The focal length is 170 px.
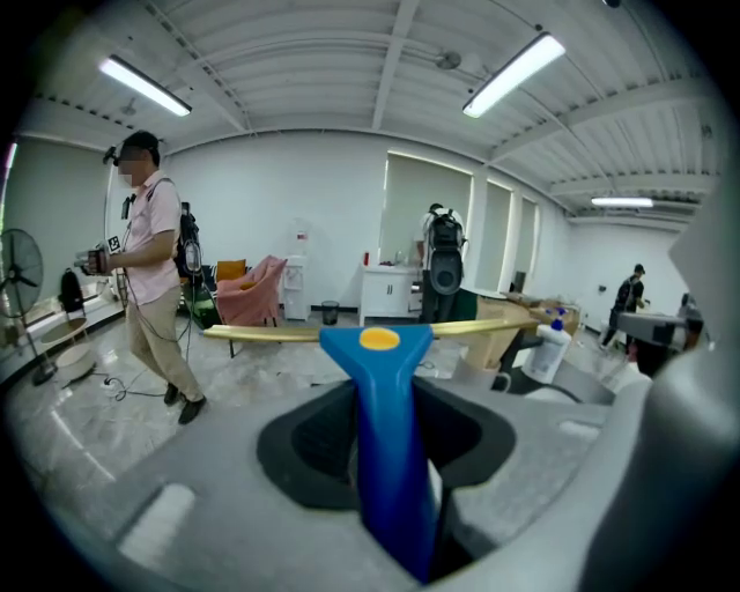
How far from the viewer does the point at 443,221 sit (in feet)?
5.269

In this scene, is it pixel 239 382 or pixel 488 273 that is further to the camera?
pixel 488 273

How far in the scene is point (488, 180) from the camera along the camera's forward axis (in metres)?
2.516

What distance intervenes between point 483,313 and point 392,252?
2403 mm

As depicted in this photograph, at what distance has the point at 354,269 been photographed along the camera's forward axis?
250.8cm

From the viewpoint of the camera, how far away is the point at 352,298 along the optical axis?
8.548 feet

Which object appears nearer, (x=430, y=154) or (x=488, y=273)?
(x=430, y=154)

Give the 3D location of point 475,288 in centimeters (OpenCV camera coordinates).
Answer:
(176.8, -7.9, 287.7)

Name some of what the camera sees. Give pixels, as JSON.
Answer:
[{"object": "squeegee", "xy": [387, 429]}]

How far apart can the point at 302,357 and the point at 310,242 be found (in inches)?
61.76

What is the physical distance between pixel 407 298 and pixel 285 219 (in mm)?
2019

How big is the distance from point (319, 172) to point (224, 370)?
2.569 meters

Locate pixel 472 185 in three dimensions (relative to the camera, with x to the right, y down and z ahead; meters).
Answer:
(1.646, -1.855, 2.513)

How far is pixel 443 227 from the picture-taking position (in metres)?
1.612

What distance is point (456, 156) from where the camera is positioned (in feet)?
7.537

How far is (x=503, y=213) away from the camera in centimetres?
272.2

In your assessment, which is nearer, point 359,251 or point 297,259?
point 297,259

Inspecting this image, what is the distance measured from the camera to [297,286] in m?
2.087
